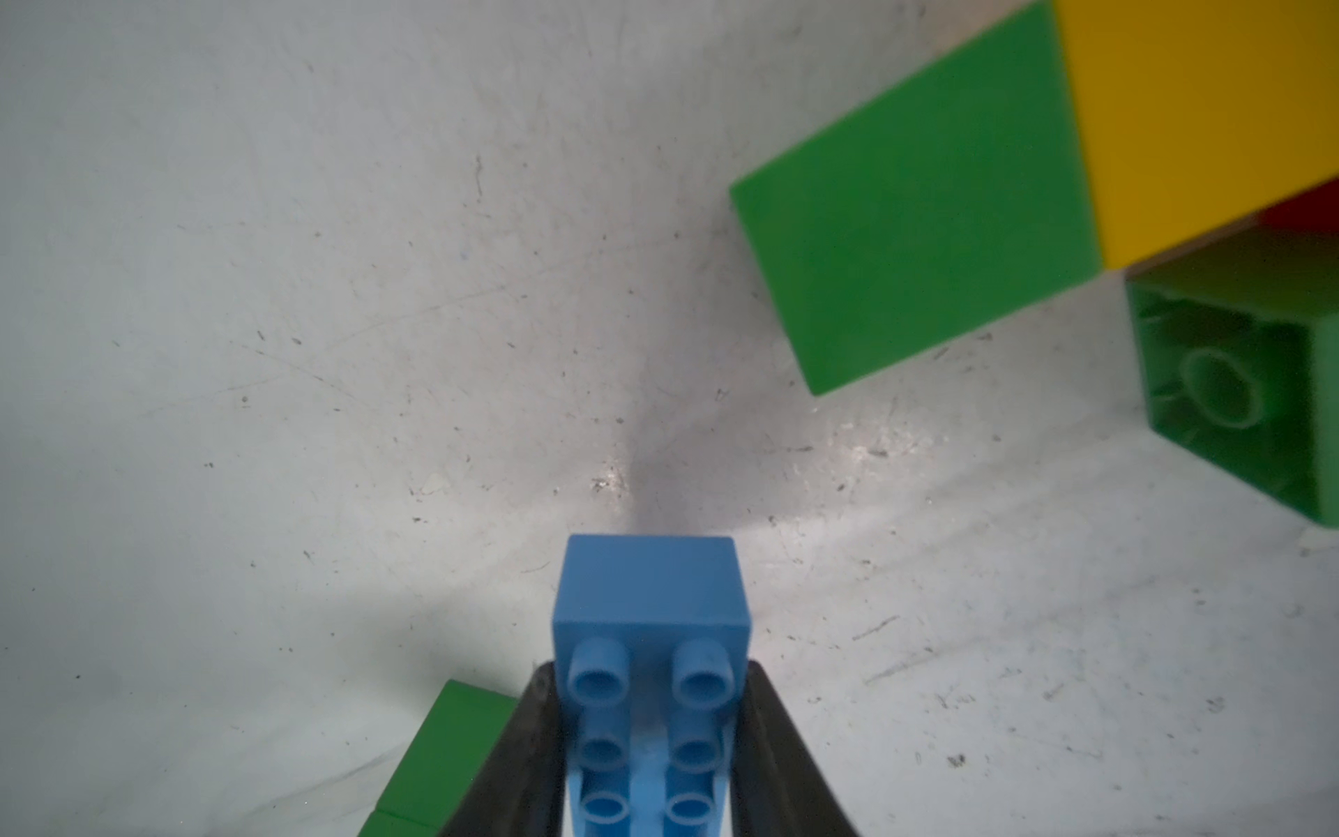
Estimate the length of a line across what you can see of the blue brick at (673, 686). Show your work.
Real size ≈ 2.8 cm
Opposite edges: (558, 686), (743, 686)
Size in pixels = 743 − 558 = 185 px
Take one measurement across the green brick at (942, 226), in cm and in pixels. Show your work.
Real size ≈ 3.1 cm
Opposite edges: (885, 93), (984, 323)
Size in pixels = √((984 − 885)² + (323 − 93)²) = 250 px
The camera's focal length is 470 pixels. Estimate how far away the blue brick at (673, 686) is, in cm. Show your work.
Depth = focal length × real size ÷ size in pixels = 470 × 2.8 ÷ 185 = 7.1 cm
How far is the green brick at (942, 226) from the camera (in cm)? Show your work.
Depth = focal length × real size ÷ size in pixels = 470 × 3.1 ÷ 250 = 5.8 cm
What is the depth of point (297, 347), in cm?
12.0
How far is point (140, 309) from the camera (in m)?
0.123
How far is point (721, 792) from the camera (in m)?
0.082
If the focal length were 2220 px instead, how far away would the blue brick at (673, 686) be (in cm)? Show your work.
Depth = focal length × real size ÷ size in pixels = 2220 × 2.8 ÷ 185 = 33.6 cm
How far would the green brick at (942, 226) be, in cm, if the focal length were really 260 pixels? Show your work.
Depth = focal length × real size ÷ size in pixels = 260 × 3.1 ÷ 250 = 3.2 cm
